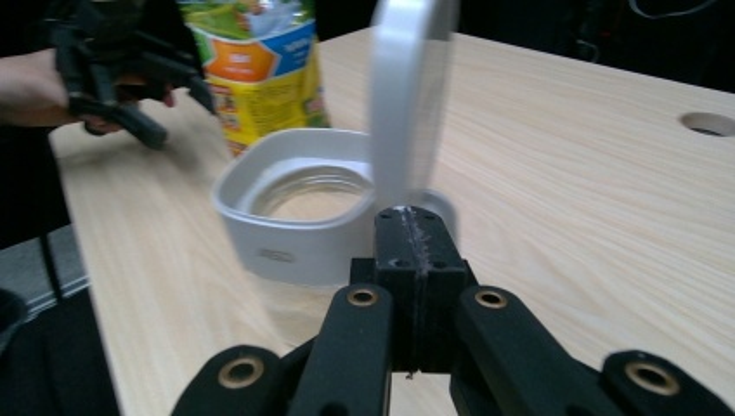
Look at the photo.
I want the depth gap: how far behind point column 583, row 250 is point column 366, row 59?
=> 12.7 in
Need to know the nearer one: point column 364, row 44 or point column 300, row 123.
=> point column 300, row 123
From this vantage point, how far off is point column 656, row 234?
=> 10.3 in
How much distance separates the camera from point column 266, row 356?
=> 2.3 in
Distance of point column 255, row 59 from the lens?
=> 10.0 in
